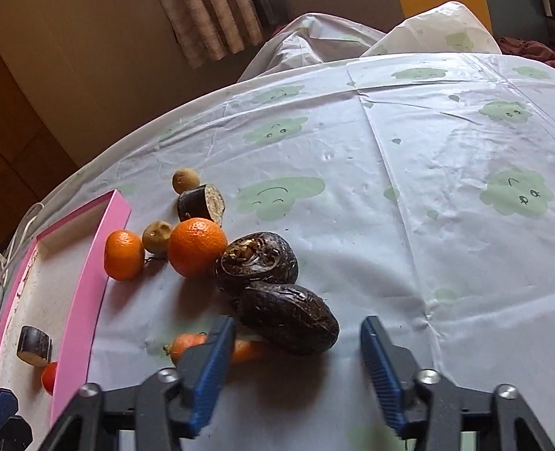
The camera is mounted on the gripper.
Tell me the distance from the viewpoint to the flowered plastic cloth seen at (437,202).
~156 mm
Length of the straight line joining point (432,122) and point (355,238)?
~142 mm
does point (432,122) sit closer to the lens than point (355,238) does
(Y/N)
N
